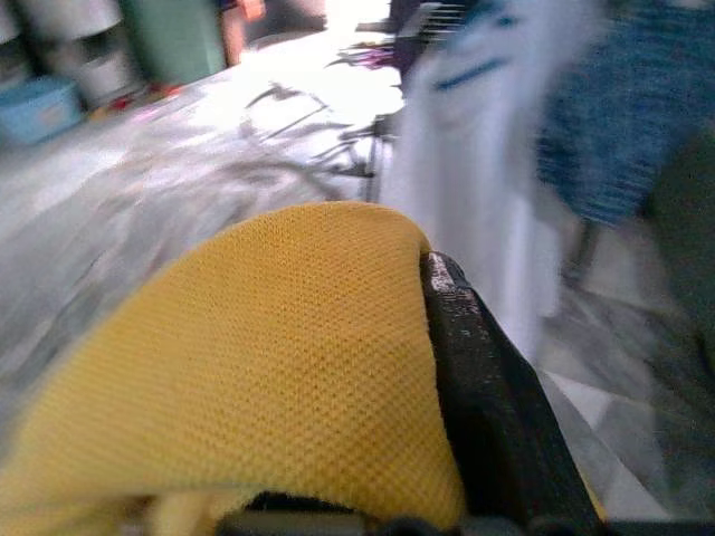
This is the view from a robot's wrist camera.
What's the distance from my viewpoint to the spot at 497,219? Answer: around 68.1 cm
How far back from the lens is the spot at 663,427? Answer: around 90.3 cm
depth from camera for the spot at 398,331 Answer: around 6.1 cm
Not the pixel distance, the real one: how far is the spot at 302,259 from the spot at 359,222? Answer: around 1.4 cm
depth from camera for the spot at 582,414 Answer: around 92.7 cm
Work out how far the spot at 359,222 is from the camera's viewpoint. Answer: around 7.6 cm
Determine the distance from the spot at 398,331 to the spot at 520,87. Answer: around 61.1 cm
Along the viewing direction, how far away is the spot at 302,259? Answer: around 6.8 cm
